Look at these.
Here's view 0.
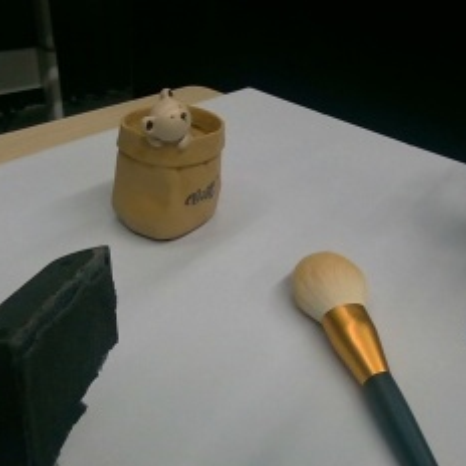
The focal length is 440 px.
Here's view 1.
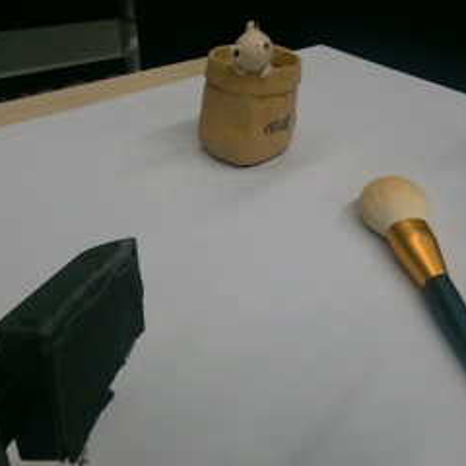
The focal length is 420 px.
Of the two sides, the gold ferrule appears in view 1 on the right.
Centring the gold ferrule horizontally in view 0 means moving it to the left.
